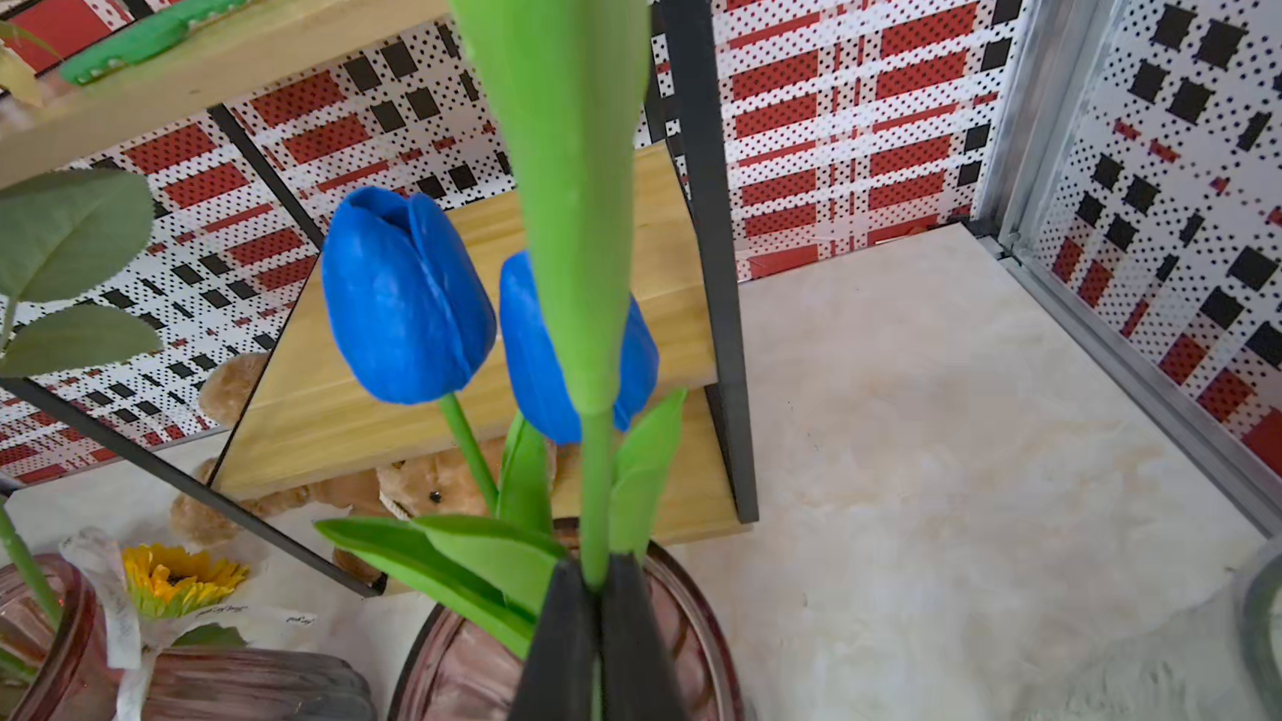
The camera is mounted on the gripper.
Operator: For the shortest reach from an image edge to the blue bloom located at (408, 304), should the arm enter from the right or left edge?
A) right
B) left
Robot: B
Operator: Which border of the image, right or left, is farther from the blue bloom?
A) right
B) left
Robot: A
